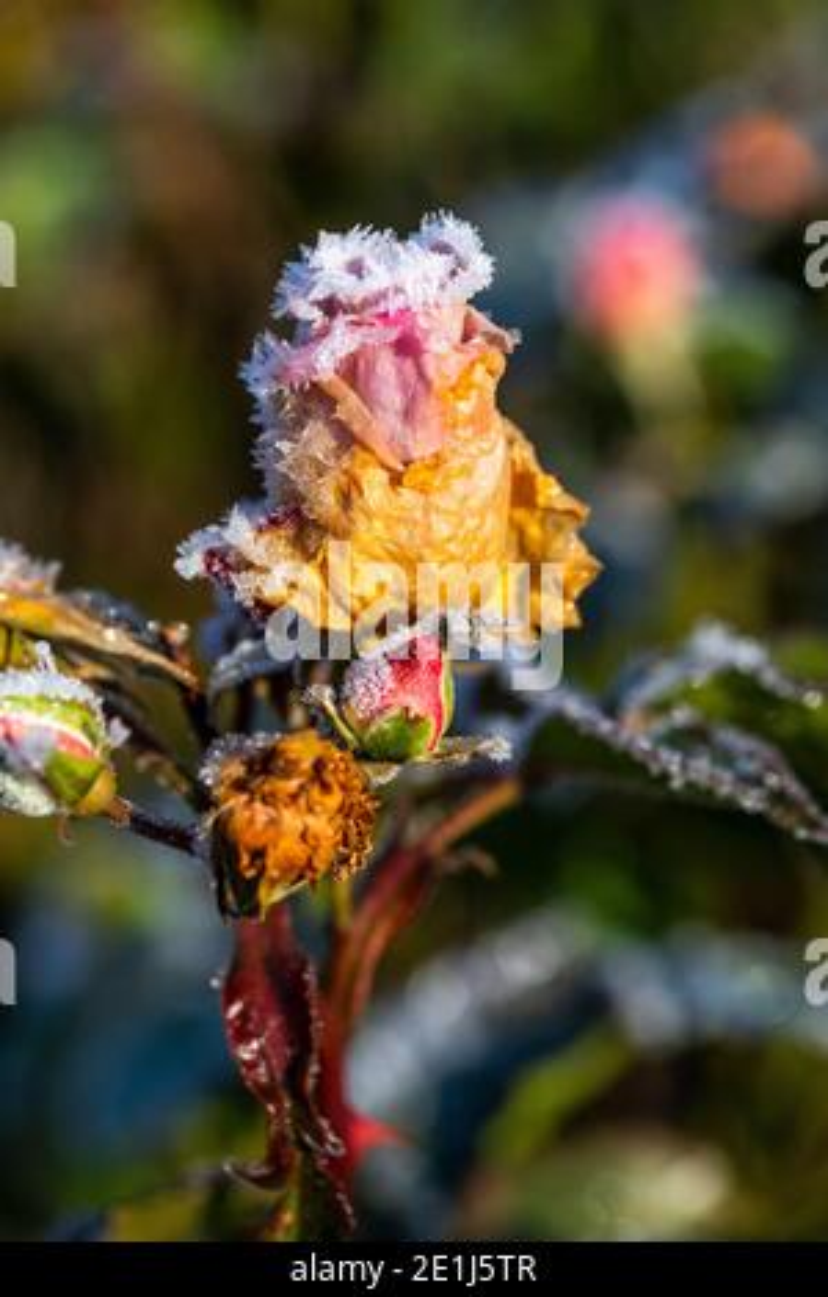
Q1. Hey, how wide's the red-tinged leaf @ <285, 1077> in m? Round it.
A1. 0.01m

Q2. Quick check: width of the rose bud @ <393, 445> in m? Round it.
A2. 0.04m

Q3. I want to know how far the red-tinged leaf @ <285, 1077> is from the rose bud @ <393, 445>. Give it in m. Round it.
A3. 0.07m

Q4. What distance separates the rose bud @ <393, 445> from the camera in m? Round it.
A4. 0.33m

